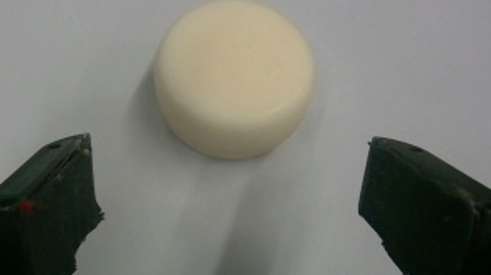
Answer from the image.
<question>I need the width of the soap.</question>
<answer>Approximately 62 mm</answer>
